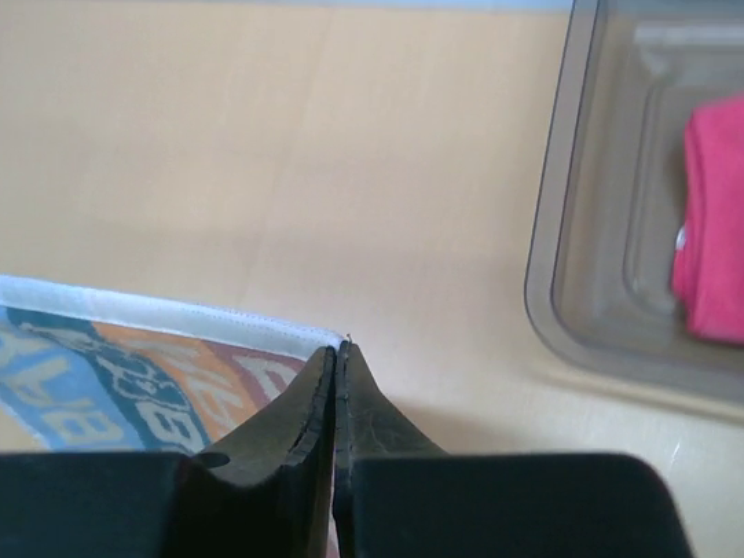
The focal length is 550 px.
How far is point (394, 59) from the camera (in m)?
0.465
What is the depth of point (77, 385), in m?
0.258
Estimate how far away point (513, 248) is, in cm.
39.0
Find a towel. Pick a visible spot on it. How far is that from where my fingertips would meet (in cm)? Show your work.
Where the fingertips would meet: pixel (338, 357), depth ≈ 14.9 cm
Towel: pixel (735, 254), depth ≈ 32.3 cm
Ahead = object depth - fingertip depth = 32.3 - 14.9 = 17.4 cm
Right of the fingertips ≈ 23.2 cm
Down from the fingertips ≈ -3.9 cm
Total distance = √(ahead² + right² + down²) = √(17.4² + 23.2² + (-3.9)²) = 29.3 cm
